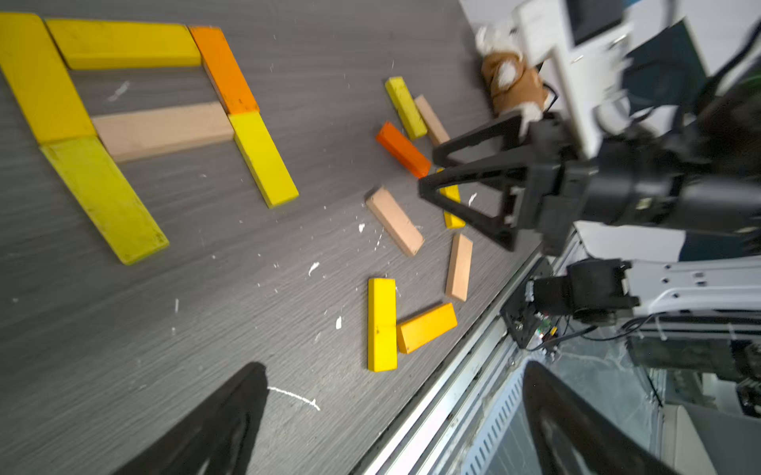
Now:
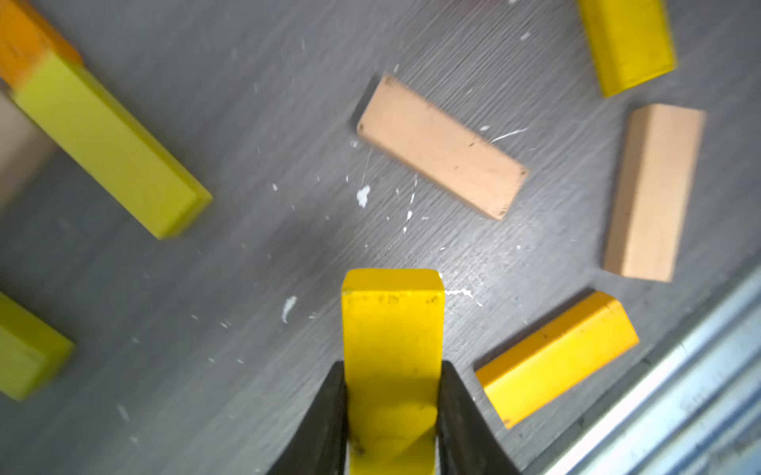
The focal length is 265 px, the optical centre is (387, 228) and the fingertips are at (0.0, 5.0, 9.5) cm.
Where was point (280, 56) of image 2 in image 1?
[341, 160]
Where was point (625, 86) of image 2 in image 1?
[452, 225]
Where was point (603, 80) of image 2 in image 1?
[446, 221]
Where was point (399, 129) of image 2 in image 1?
[385, 205]
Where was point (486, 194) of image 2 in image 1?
[410, 242]
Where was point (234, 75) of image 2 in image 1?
[321, 157]
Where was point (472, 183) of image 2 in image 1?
[406, 236]
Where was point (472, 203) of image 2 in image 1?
[404, 244]
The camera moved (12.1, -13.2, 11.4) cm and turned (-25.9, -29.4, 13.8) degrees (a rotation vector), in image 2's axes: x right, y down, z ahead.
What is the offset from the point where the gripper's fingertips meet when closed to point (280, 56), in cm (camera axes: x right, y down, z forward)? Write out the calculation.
Same point in image 1: (341, 160)
Lens distortion: small
With the camera's turn undone = (341, 160) rotated by (25.9, 29.4, -13.8) degrees = (450, -4)
Disparity in x = 450 - 280 = 170 px
Pixels from centre = 450 - 387 = 63 px
Depth = (focal length * move right - pixels from centre * move ahead) / disparity = (265 * 12.1 - 63 * 11.4) / 170 = (3206.5 - 718.2) / 170 = 2488.3 / 170 = 14.6 cm
Right of the camera: about -5.9 cm
Down from the camera: about -8.9 cm
From the fingertips = (right, down, depth) - fingertips = (-5.9, -8.9, 14.6) - (0.0, 5.0, 9.5) = (-5.9, -13.9, 5.1) cm
Between the fingers? no
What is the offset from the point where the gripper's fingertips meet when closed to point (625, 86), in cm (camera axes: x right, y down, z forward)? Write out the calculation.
Same point in image 1: (452, 225)
Lens distortion: small, but non-square pixels can throw off triangulation
Estimated depth: about 14.3 cm
Right of the camera: about 12.9 cm
Down from the camera: about -7.2 cm
From the fingertips = (right, down, depth) - fingertips = (12.9, -7.2, 14.3) - (0.0, 5.0, 9.5) = (12.9, -12.2, 4.8) cm
Between the fingers? no
